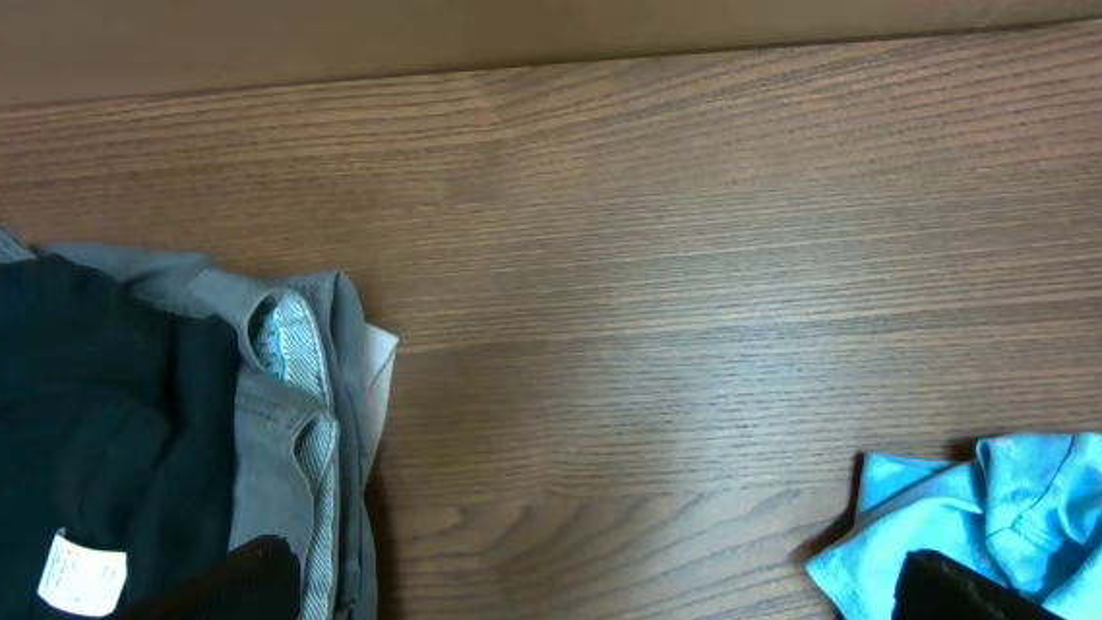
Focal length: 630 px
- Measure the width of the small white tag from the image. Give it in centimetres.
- 3.2 centimeters.
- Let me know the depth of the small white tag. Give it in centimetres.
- 25.1 centimeters.
